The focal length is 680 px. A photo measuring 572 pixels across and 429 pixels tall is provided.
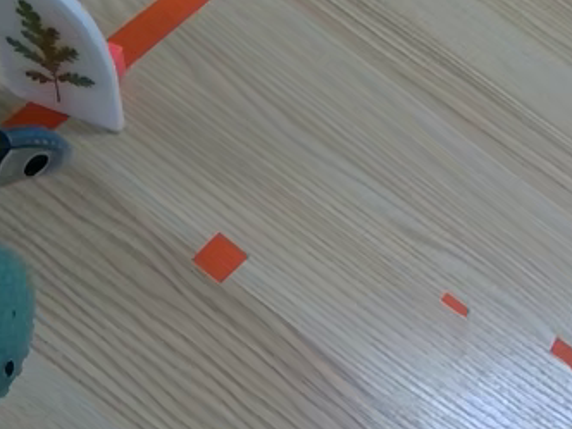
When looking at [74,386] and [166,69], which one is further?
[166,69]

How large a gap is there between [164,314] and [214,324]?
0.023 m

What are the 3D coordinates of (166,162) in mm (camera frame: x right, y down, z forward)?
(-60, -26, 353)

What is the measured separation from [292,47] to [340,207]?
10.2cm

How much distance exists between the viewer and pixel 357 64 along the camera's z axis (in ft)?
1.298

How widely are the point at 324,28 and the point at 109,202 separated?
6.39 inches

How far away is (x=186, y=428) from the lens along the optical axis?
30.1cm

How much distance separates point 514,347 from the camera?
1.101ft

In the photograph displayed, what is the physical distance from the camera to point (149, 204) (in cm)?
34.3

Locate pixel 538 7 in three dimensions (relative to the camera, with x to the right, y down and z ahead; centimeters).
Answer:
(16.6, -13.7, 43.6)

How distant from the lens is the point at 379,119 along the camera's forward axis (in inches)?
15.05

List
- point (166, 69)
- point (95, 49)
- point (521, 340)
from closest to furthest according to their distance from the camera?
1. point (95, 49)
2. point (521, 340)
3. point (166, 69)

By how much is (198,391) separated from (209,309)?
0.039 meters

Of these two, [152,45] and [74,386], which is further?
[152,45]

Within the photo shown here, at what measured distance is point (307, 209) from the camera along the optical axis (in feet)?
1.158

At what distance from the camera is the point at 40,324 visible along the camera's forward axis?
31.2 centimetres

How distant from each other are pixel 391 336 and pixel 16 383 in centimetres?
17.1

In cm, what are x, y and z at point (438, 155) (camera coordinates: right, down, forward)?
(8.6, -3.3, 37.7)

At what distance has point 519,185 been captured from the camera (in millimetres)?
377

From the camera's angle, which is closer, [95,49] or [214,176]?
[95,49]

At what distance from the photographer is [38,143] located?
285 mm

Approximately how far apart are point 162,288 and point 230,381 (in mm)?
54

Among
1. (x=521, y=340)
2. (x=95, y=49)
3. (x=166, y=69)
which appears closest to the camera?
(x=95, y=49)
